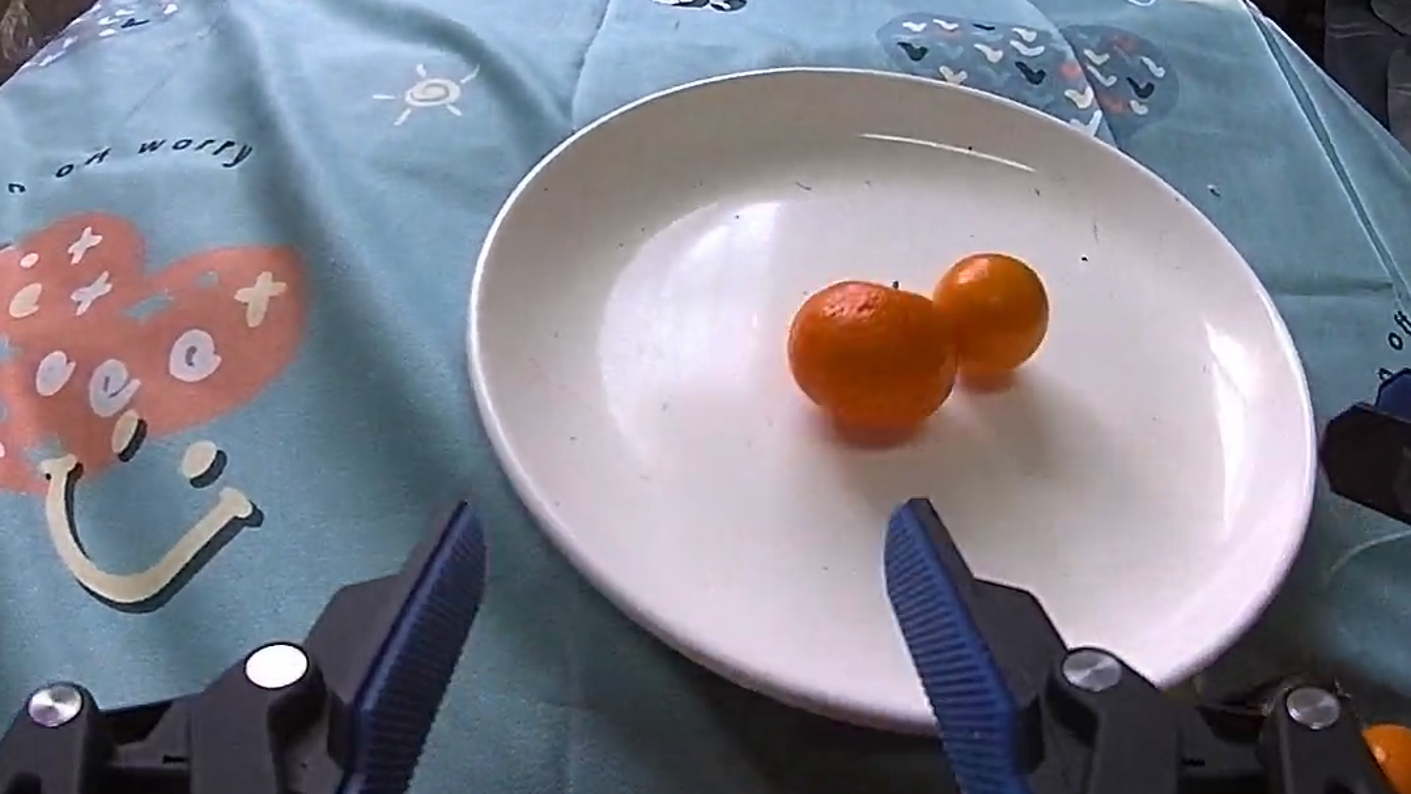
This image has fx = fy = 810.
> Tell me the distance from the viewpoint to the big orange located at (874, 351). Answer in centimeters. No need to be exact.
20 cm
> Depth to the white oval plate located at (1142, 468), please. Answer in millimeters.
208 mm
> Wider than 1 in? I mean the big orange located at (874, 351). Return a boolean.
True
